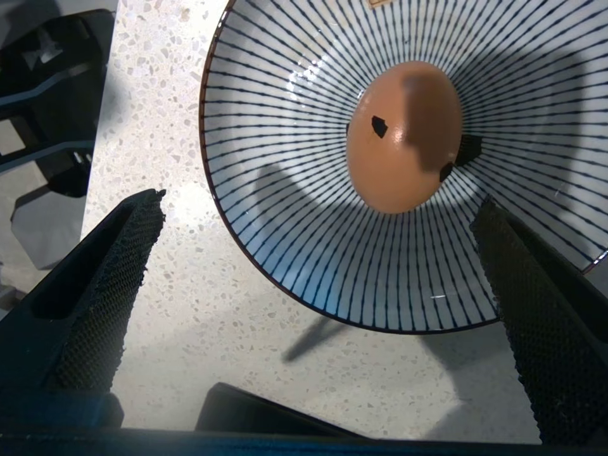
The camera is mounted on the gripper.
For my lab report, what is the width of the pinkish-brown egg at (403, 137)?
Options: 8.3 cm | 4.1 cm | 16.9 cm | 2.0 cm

4.1 cm

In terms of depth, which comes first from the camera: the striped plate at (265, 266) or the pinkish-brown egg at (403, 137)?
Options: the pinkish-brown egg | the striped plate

the pinkish-brown egg

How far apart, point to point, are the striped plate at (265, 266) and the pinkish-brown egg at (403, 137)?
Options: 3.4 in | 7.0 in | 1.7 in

3.4 in

